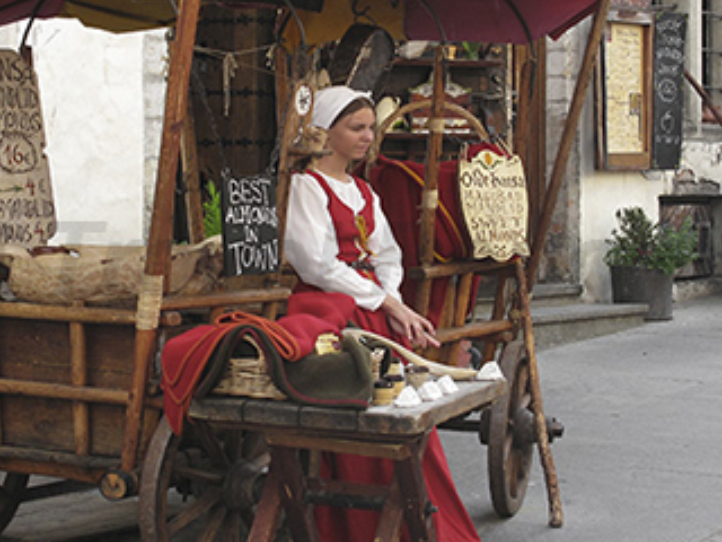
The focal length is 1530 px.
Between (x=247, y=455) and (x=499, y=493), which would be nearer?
(x=247, y=455)

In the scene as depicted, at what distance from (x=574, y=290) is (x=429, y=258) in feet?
20.7

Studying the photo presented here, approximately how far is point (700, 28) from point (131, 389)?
1080 cm

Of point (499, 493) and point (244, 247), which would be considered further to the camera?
point (499, 493)

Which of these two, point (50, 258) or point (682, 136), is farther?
point (682, 136)

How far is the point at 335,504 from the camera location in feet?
15.3

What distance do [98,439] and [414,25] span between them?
2.53 m

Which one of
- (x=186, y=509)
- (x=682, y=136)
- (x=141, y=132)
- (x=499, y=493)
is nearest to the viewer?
(x=186, y=509)

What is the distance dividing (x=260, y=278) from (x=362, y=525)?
3.00 ft

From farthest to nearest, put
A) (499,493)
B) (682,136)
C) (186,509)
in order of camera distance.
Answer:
(682,136) > (499,493) > (186,509)

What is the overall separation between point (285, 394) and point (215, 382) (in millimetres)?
220

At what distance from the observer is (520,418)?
613 cm

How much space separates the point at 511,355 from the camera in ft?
20.3

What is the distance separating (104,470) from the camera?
4.65m

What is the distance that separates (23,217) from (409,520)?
1927mm

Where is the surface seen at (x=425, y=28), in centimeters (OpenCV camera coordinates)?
(27, -101, 644)

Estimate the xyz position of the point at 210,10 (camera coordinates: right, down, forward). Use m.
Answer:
(-0.92, -1.60, 9.40)

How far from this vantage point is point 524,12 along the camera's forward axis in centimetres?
632

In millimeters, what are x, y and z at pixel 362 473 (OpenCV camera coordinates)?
(3, 696, 5306)

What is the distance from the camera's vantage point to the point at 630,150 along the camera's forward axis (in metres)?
12.6

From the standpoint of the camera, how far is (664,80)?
12827 mm

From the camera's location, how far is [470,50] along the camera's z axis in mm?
10478

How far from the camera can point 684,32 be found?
1293 centimetres
